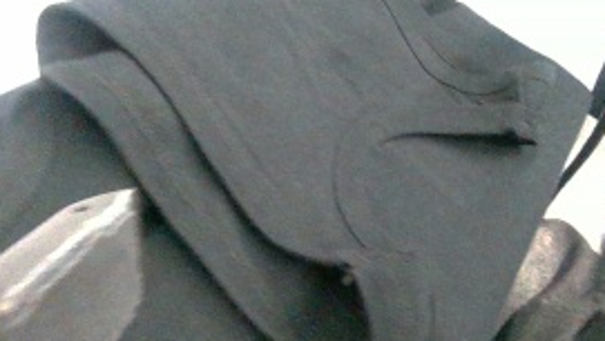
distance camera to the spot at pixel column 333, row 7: 10.2 in
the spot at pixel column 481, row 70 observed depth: 12.3 in
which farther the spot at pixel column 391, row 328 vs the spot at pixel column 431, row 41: The spot at pixel column 431, row 41
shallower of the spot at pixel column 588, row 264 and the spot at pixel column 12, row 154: The spot at pixel column 12, row 154
